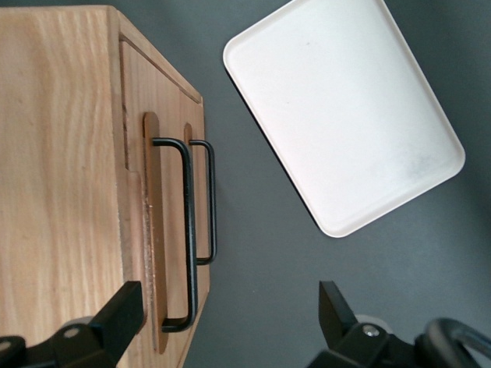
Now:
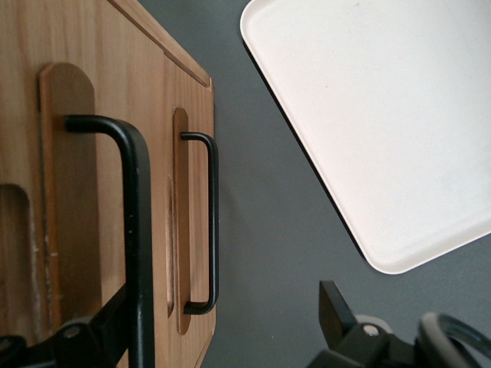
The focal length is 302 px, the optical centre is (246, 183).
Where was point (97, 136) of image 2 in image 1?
[160, 147]
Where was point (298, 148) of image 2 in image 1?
[268, 148]
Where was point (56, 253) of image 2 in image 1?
[151, 206]
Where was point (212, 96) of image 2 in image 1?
[203, 110]
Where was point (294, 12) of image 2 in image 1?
[262, 47]
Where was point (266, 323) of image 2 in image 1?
[248, 281]
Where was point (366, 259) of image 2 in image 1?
[320, 228]
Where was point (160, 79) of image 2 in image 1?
[178, 107]
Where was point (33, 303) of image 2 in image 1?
[143, 229]
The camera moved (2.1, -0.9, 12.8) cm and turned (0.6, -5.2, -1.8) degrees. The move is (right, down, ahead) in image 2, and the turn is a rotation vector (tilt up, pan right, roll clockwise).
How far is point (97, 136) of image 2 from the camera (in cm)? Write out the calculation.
Match in image 1: (160, 147)
Lens distortion: small
Corrected for the turn = (160, 147) rotated by (-0.6, 5.2, 1.8) degrees = (190, 149)
Shift in x = 190 − 97 = 93 px
Pixels from centre = 190 − 246 = -56 px
Depth = (focal length × move right − pixels from centre × move ahead) / shift = (302 × 2.1 − (-56) × 12.8) / 93 = (634.2 − (-716.8)) / 93 = 1351 / 93 = 14.5 cm
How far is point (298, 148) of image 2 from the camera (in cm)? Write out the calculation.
Match in image 1: (268, 148)
Lens distortion: small
Corrected for the turn = (268, 148) rotated by (-0.6, 5.2, 1.8) degrees = (297, 152)
Shift in y = 152 − 148 = 4 px, too small to triangulate
Depth by eye ≈ 38.0 cm
